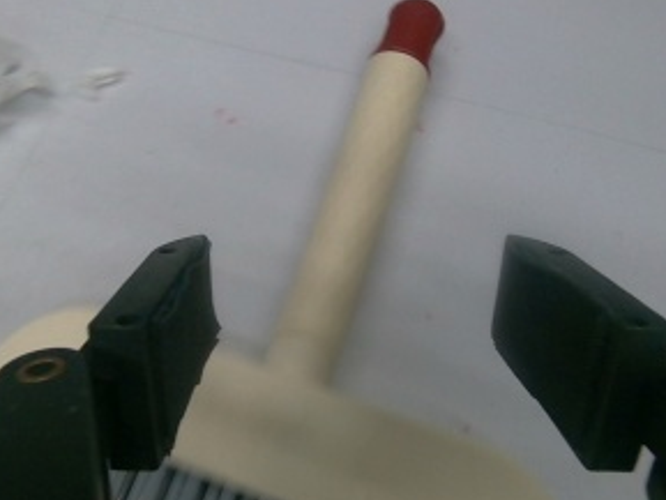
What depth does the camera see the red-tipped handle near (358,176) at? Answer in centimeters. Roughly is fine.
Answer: 17 cm.
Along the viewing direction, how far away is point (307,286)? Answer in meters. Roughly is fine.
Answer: 0.16 m.
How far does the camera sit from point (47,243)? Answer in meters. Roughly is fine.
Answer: 0.17 m.
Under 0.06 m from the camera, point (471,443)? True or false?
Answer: False.
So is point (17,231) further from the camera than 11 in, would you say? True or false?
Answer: False.
